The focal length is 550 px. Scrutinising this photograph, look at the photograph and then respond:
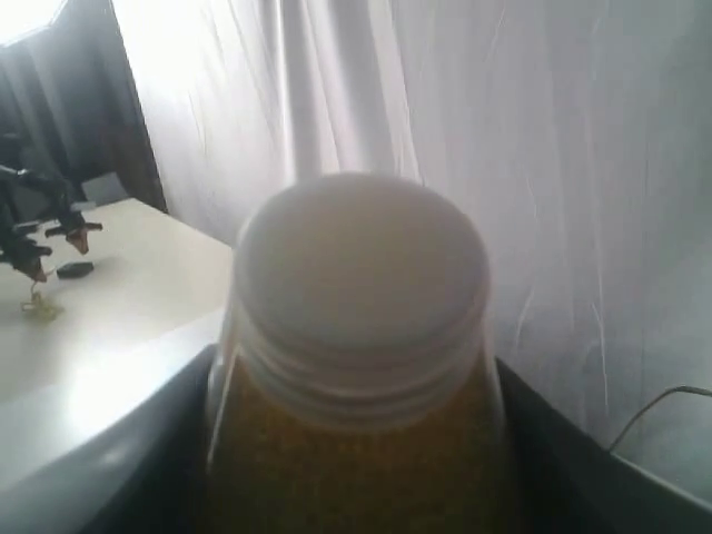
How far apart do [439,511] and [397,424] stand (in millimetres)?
15

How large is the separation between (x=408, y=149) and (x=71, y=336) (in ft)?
2.808

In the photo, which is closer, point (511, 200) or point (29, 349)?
point (511, 200)

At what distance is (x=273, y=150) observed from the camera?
1388mm

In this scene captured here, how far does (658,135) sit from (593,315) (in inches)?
10.81

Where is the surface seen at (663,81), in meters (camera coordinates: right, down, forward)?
(0.322, -0.169, 0.578)

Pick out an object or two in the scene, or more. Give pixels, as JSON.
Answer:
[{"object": "bottle", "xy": [356, 445]}]

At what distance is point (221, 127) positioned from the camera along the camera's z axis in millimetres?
1621

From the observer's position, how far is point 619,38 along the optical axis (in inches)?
23.63

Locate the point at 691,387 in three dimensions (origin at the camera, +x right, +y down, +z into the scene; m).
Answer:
(0.412, 0.176, 0.677)

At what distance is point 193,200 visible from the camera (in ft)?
6.808

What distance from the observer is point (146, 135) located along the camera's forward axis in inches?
91.87

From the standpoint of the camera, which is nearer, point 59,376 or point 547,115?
point 547,115

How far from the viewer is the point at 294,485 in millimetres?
68

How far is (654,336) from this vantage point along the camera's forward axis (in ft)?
2.300

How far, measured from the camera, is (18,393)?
102.9 centimetres

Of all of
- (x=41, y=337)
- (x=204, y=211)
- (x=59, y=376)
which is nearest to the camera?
(x=59, y=376)

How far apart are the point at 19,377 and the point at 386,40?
0.944m
